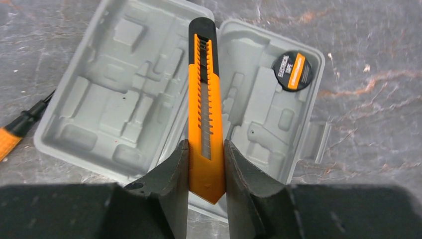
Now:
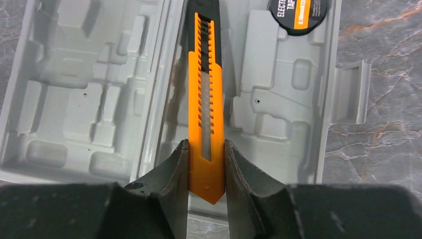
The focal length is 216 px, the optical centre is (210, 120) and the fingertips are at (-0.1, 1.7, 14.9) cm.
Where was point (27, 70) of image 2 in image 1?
[79, 67]
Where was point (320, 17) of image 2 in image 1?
[306, 83]
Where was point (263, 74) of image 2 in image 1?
[259, 114]
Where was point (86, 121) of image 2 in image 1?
[120, 119]
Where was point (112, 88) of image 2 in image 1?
[146, 98]
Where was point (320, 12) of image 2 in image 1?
[306, 80]
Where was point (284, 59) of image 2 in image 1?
[276, 106]
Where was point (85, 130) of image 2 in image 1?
[118, 126]
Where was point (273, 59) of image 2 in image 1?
[269, 105]
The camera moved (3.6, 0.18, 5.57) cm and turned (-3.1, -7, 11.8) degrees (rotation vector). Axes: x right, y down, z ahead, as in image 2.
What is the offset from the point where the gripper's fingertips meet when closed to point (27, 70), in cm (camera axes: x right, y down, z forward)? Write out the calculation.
In image 1: (79, 67)
Lens distortion: small
Corrected for the turn = (79, 67) rotated by (3.1, 7, -11.8) degrees = (103, 82)
Parallax in x = 103 - 27 = 76 px
Pixels from centre = 103 - 210 = -107 px
Depth = (focal length · move right - pixels from centre · move ahead) / parallax = (216 · 3.6 - (-107) · 5.57) / 76 = (777.6 - (-595.99)) / 76 = 1373.59 / 76 = 18.1 cm
Right of the camera ≈ -15.6 cm
Down from the camera ≈ -4.2 cm
Offset = (right, down, depth) - fingertips = (-15.6, -4.2, 18.1) - (-0.1, 1.7, 14.9) = (-15.5, -5.9, 3.2) cm
Between the fingers? no
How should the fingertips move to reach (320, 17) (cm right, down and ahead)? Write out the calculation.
In image 1: (306, 83)
Lens distortion: small
Corrected for the turn = (306, 83) rotated by (3.1, 7, -11.8) degrees = (329, 45)
Parallax in y = 45 - 17 = 28 px
Pixels from centre = 45 - 120 = -75 px
Depth = (focal length · move down - pixels from centre · move ahead) / parallax = (216 · 0.18 - (-75) · 5.57) / 28 = (38.88 - (-417.75)) / 28 = 456.63 / 28 = 16.3 cm
Right of the camera ≈ 8.5 cm
Down from the camera ≈ -7.9 cm
Offset = (right, down, depth) - fingertips = (8.5, -7.9, 16.3) - (-0.1, 1.7, 14.9) = (8.6, -9.6, 1.4) cm
Between the fingers? no
